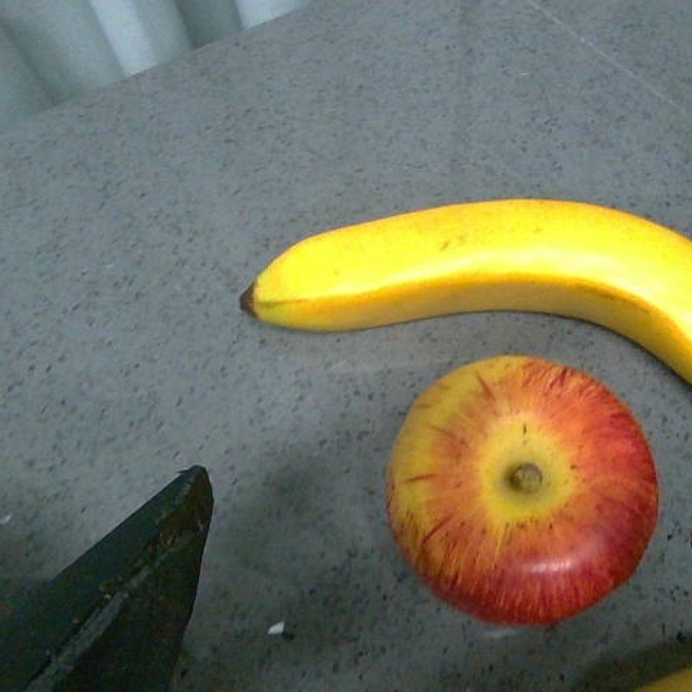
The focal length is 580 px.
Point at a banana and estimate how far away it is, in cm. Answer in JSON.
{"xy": [590, 263], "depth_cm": 19.7}
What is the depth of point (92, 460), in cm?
20.3
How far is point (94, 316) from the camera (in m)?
0.236
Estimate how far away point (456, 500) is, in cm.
13.3
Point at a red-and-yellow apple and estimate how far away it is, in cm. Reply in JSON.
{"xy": [524, 493], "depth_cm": 13.5}
